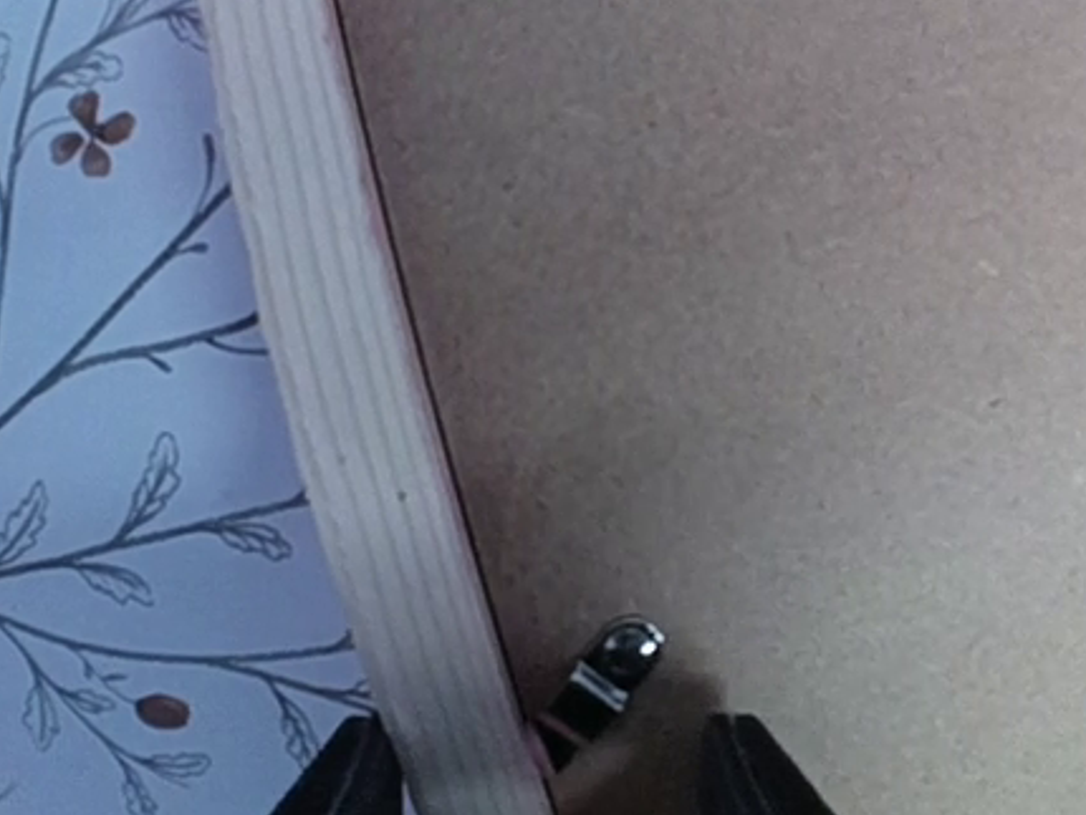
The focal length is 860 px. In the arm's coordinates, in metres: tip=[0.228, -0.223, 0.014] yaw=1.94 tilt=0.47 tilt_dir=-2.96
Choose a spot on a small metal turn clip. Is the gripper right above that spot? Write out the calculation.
Small metal turn clip: at (622, 657)
Spot straight below the gripper: (553, 754)
Error right in the picture ≈ 0.009 m
Error up in the picture ≈ 0.009 m
Picture right, in the arm's axes = (cos(yaw), sin(yaw)) = (cos(1.94), sin(1.94)) = (-0.361, 0.933)
Picture up, in the arm's axes = (-sin(yaw), cos(yaw)) = (-0.933, -0.361)
Move = error right * picture right + error up * picture up = 0.009 * (-0.361, 0.933) + 0.009 * (-0.933, -0.361) = (-0.012, 0.005) m
New position = tip + move = (0.228, -0.223) + (-0.012, 0.005) = (0.216, -0.218) m
Distance to move = sqrt((-0.012)^2 + 0.005^2) = 0.013 m
Lined up (within 0.02 m)? 0.013 < 0.02, so yes
